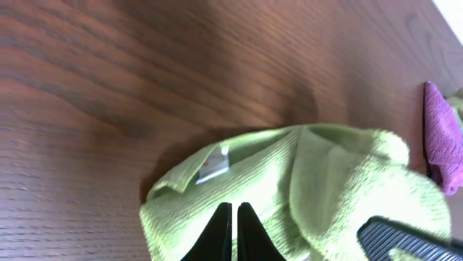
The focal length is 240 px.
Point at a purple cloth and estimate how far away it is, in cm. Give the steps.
Location: (443, 131)
Edge pixels: (443, 98), (443, 191)
Size in the image = 191 − 98 = 93 px
True size ≈ 16.1 cm
Distance from the camera = focal length × true size ÷ size in the image = 240 × 16.1 ÷ 93 = 41.5 cm
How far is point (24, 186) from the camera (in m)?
0.113
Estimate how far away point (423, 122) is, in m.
0.421
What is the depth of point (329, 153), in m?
0.146
